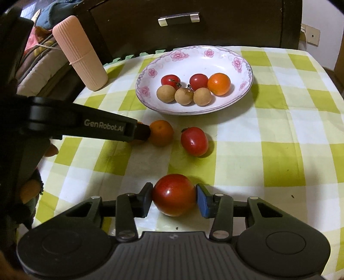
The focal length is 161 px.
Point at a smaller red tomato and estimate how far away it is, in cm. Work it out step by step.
Pixel: (194, 141)
Edges: (188, 127), (200, 155)
Size in the image = √((200 - 188)² + (155 - 127)²) = 30 px
Real size ≈ 3.4 cm
Depth = focal length · real size / size in the image = 161 · 3.4 / 30 = 18.2 cm
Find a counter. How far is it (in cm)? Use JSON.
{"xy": [279, 134], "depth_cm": 17.1}
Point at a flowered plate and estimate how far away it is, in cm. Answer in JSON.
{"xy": [245, 65], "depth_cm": 20.4}
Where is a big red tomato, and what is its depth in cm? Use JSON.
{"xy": [173, 194], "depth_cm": 11.9}
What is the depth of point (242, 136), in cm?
18.4
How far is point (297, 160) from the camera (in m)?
0.148
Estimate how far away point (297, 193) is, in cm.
13.1
